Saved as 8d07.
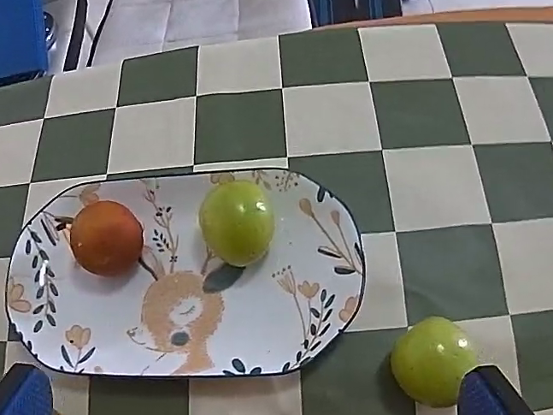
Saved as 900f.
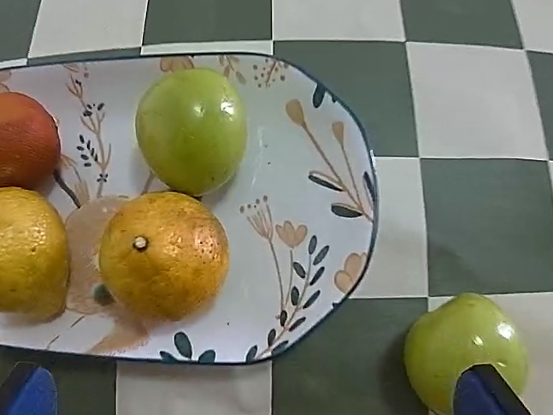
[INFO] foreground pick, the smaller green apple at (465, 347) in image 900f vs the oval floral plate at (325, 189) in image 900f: The smaller green apple
